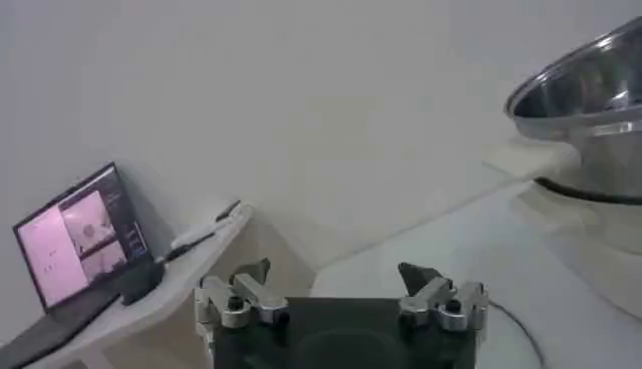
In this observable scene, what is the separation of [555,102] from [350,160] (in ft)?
1.229

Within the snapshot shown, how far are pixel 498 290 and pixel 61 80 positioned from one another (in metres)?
0.965

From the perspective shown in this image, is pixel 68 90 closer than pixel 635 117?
No

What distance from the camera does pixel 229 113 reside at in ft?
2.317

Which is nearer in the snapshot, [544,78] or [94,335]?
[544,78]

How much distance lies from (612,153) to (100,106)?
0.895 metres

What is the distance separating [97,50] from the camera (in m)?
0.715

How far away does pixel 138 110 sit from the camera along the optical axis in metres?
0.742

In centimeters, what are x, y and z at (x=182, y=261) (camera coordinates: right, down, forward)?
(-25.9, 14.4, 62.4)

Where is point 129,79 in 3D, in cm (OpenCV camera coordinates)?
(-41.5, -23.1, 72.3)

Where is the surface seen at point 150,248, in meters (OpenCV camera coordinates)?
(-0.432, 0.163, 0.847)

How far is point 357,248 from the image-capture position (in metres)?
0.751

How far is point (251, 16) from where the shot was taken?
2.087 ft

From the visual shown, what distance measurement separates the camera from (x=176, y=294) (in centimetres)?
46.6

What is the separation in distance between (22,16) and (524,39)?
1020mm

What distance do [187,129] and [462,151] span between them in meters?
0.585

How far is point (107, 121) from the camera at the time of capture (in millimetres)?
764

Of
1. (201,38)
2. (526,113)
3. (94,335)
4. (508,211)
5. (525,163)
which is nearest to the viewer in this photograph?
(525,163)

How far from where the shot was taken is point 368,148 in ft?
2.219

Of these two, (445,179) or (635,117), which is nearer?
(635,117)

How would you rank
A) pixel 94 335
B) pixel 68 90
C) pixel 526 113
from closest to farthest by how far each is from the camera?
pixel 526 113 < pixel 94 335 < pixel 68 90

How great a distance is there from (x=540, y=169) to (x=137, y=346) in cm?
108.0

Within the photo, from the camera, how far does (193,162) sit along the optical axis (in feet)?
2.485
